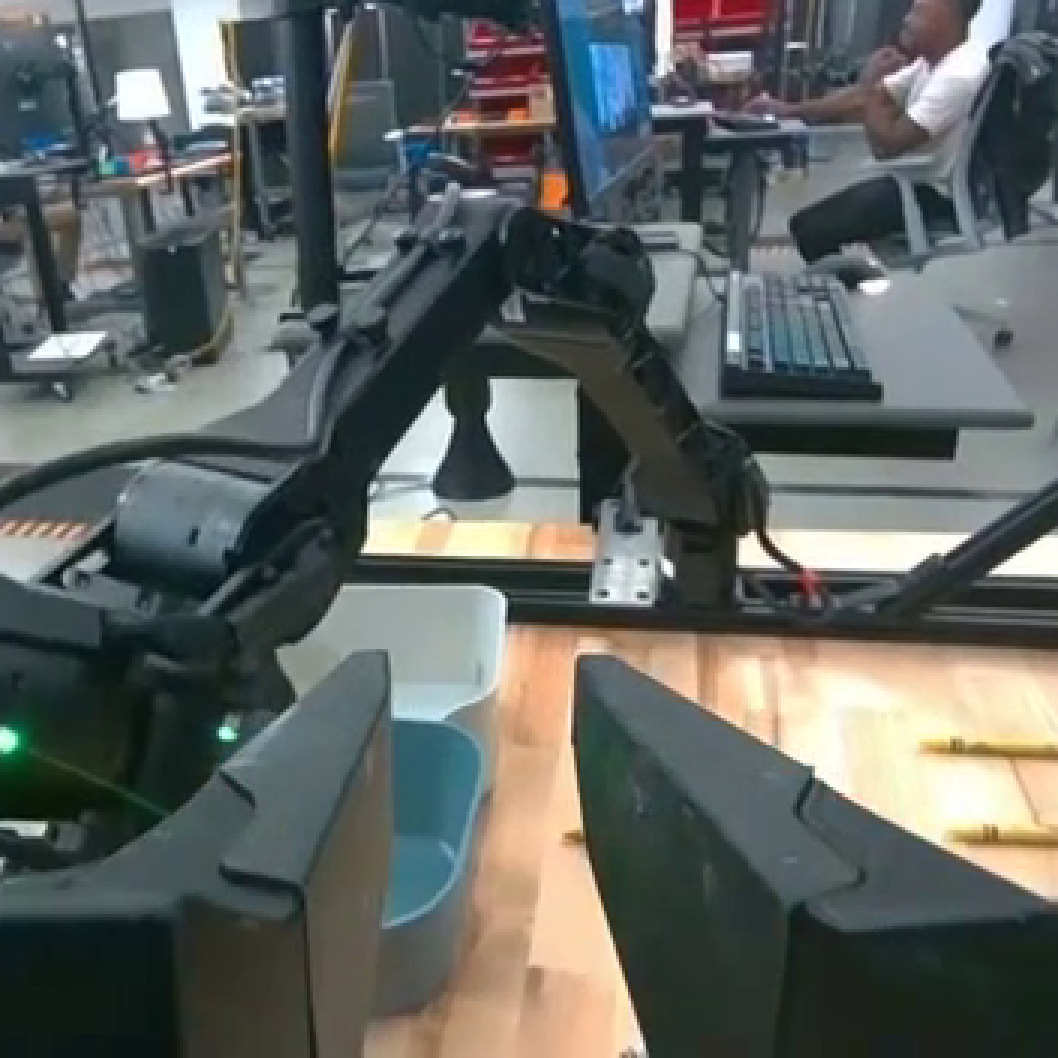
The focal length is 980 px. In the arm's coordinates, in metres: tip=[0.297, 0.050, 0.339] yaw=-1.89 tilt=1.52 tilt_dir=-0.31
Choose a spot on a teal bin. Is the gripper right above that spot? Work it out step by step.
Teal bin: at (437, 752)
Going straight down, the gripper lands: below the image
Offset right in the image ≈ -0.012 m
Offset up in the image ≈ 0.357 m
Image right, in the arm's axes = (cos(yaw), sin(yaw)) = (cos(-1.89), sin(-1.89)) = (-0.314, -0.949)
Image up, in the arm's axes = (-sin(yaw), cos(yaw)) = (0.949, -0.314)
Move = offset right · image right + offset up · image up = -0.012 · (-0.314, -0.949) + 0.357 · (0.949, -0.314) = (0.343, -0.101) m
Goal = tip + move = (0.297, 0.050) + (0.343, -0.101) = (0.640, -0.051) m
Length of the move = √(0.343² + (-0.101)²) = 0.358 m
Lined up (within 0.02 m)? 0.358 ≥ 0.02, so no
